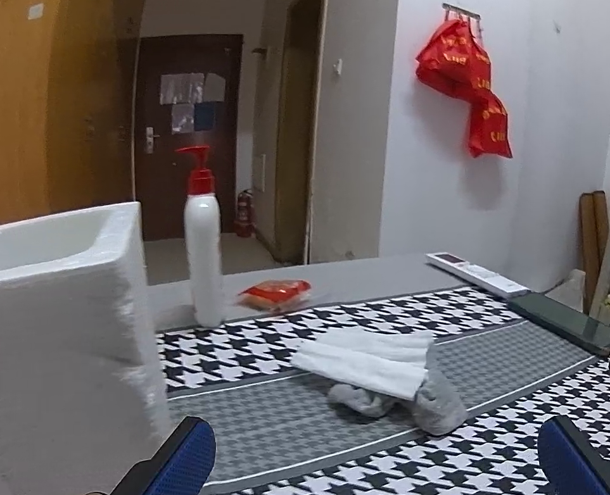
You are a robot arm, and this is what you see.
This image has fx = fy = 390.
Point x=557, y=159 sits 5.7 ft from the camera.
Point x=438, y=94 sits 4.7 ft from the camera.
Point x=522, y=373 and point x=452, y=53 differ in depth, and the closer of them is point x=522, y=373.
